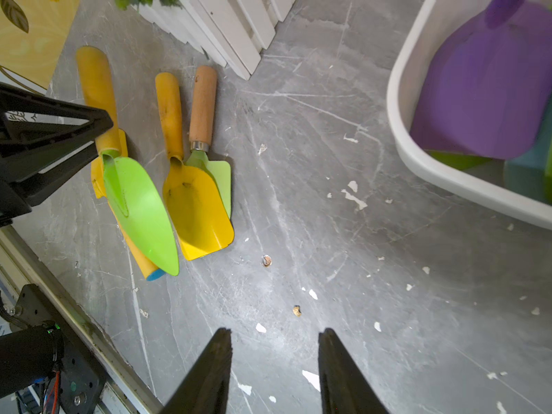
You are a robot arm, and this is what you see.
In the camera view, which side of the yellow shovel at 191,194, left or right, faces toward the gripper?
right
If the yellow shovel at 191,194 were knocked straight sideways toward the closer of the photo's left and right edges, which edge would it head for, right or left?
left
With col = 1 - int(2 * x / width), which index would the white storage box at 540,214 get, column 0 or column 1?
column 0
